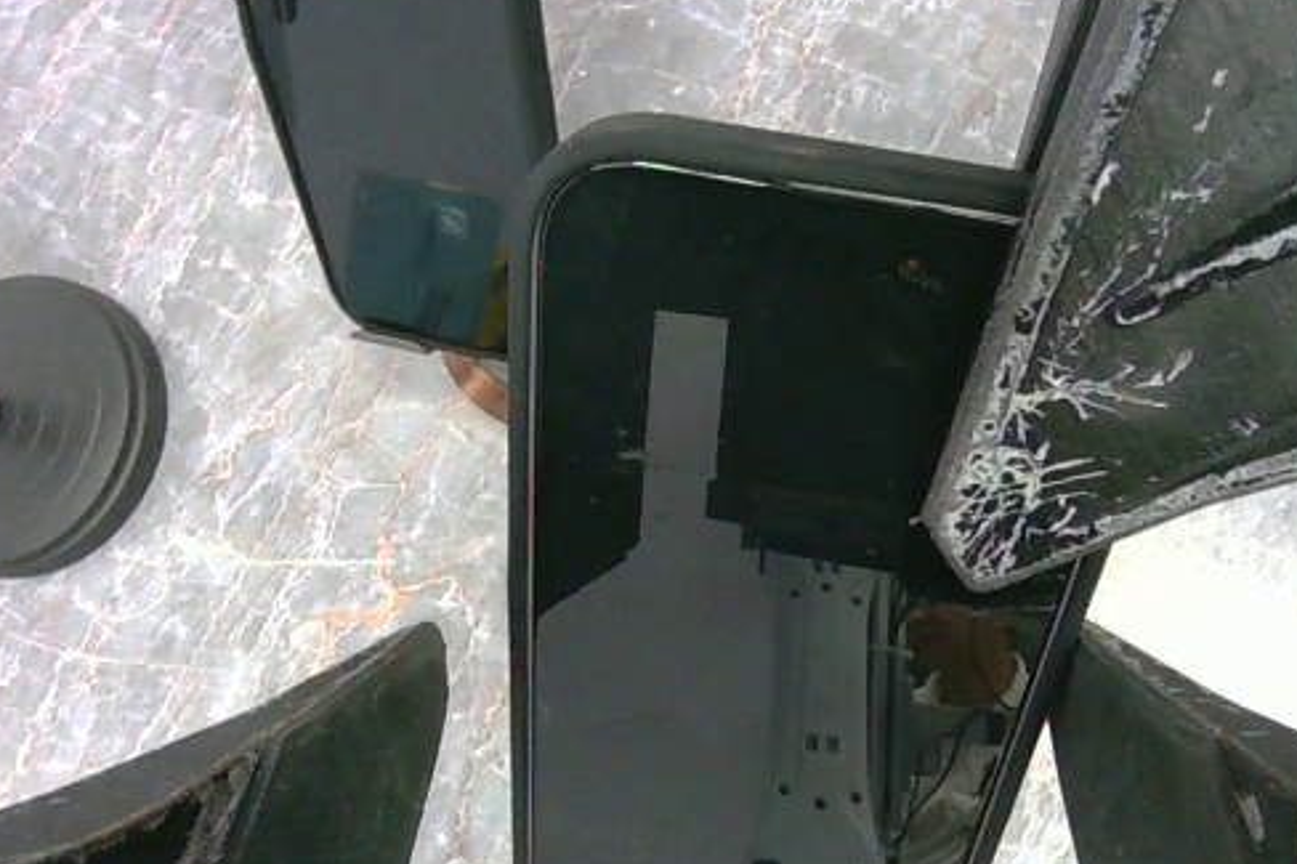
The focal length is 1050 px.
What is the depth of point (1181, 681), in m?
0.12
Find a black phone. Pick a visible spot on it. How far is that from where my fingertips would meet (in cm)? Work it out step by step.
Where the fingertips would meet: pixel (742, 650), depth: about 14.9 cm
Black phone: pixel (777, 721), depth: about 14.6 cm
Ahead = object depth - fingertip depth = 14.6 - 14.9 = -0.3 cm
Right of the fingertips: about 0.5 cm
Down from the fingertips: about 1.0 cm
Total distance = sqrt(ahead^2 + right^2 + down^2) = sqrt((-0.3)^2 + 0.5^2 + 1.0^2) = 1.2 cm
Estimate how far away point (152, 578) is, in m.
0.37
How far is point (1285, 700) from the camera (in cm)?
30.4
